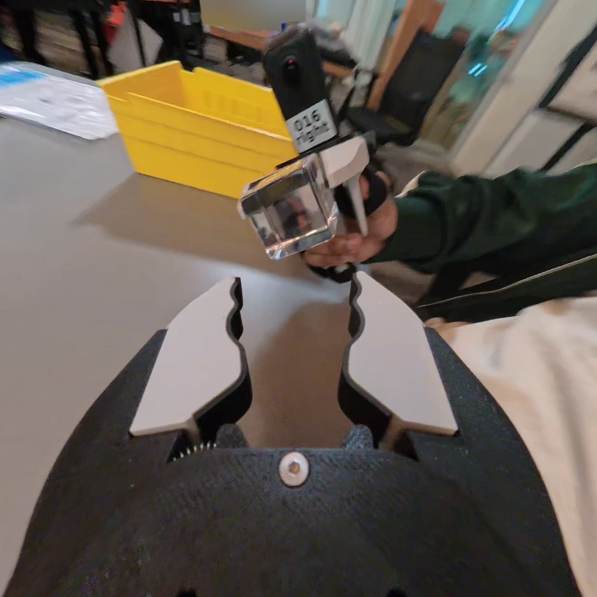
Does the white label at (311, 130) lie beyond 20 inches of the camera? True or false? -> False.
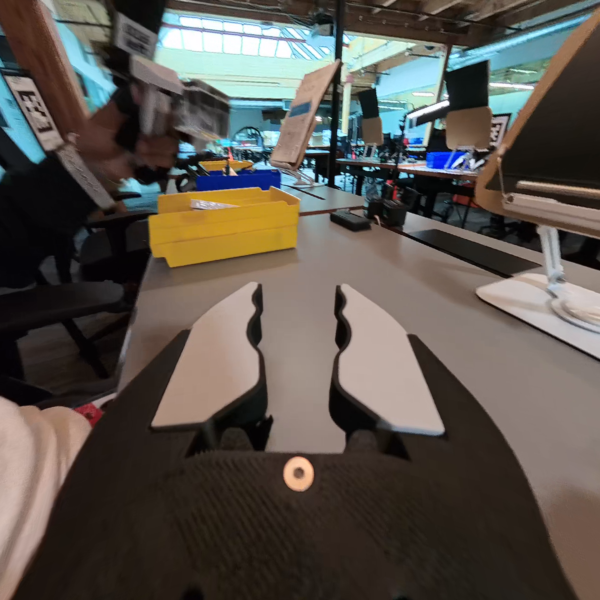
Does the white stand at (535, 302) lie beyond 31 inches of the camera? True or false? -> False.
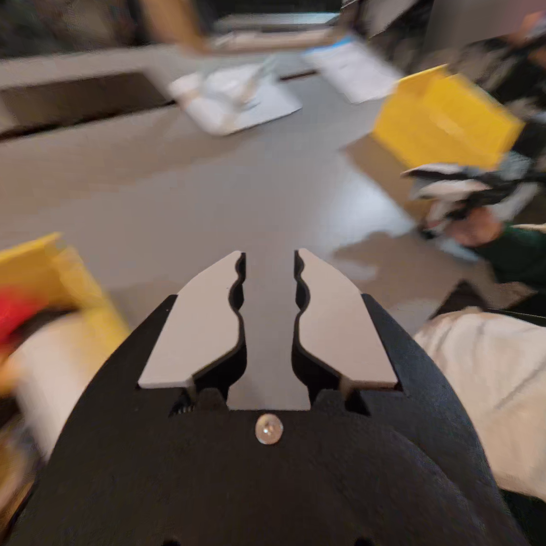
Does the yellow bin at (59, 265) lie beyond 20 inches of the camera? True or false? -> False.
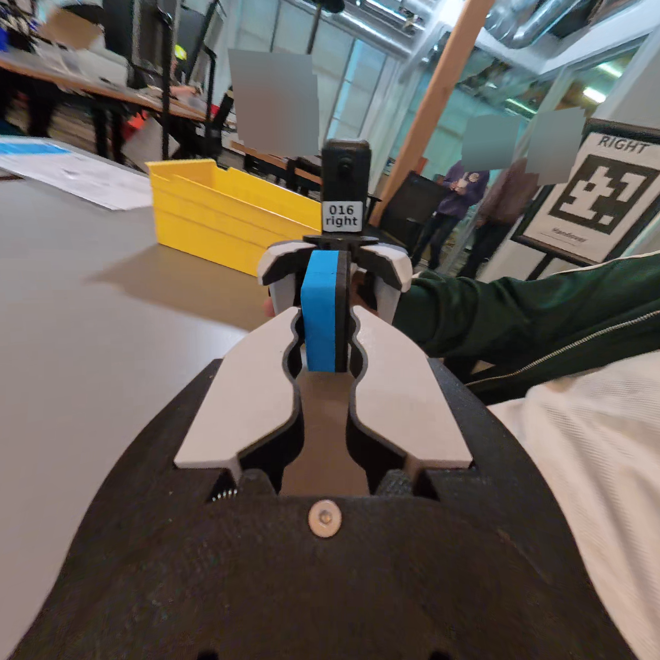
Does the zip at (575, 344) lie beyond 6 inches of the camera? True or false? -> True.
